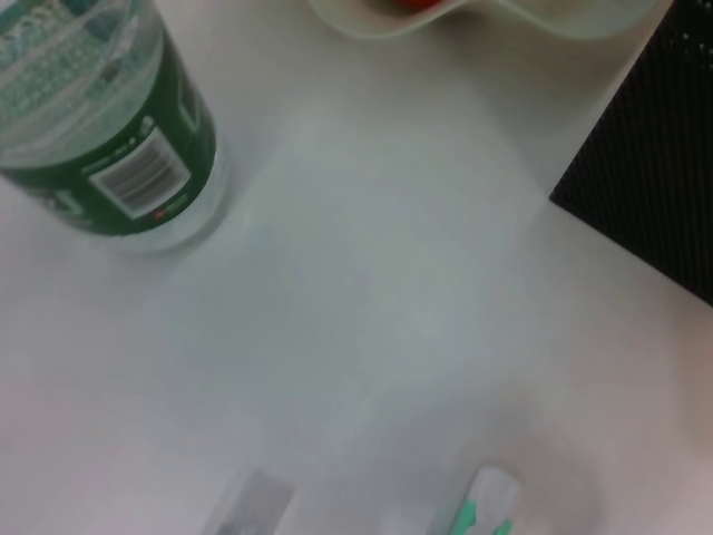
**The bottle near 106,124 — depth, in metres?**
around 0.158 m

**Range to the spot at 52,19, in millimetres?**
around 132 mm

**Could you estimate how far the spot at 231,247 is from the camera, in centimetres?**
around 23.5 cm

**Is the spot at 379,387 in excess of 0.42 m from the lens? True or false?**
false

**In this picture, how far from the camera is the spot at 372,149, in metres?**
around 0.243 m

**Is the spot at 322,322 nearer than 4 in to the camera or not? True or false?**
false

